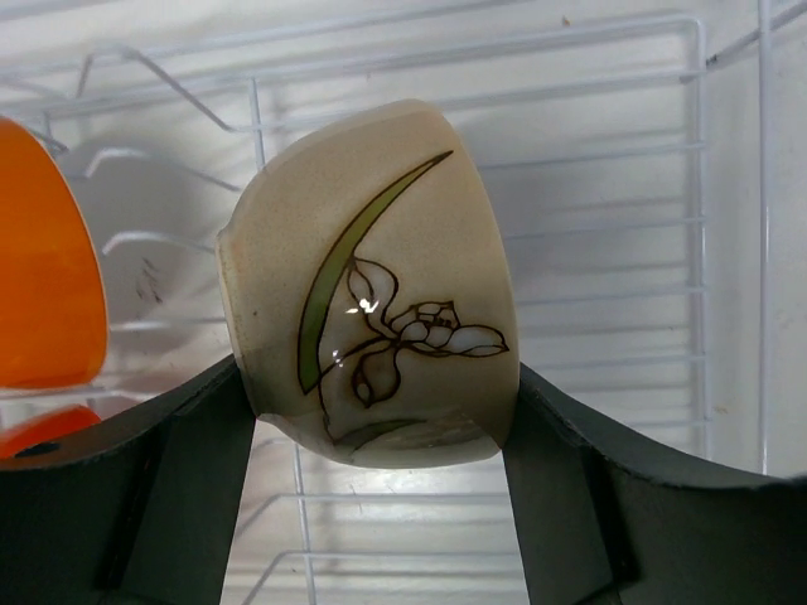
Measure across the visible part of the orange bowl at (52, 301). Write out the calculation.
Actual size ≈ 9.0 cm
Edges: (54, 164), (54, 387)
Apparent size = 387 − 164 = 223 px
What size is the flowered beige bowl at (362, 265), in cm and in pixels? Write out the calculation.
Actual size ≈ 8.8 cm
Edges: (332, 125), (403, 467)
Apparent size = √((403 − 332)² + (467 − 125)²) = 349 px
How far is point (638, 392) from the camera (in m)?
0.237
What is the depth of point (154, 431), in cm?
8.5
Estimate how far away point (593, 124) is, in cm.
22.3
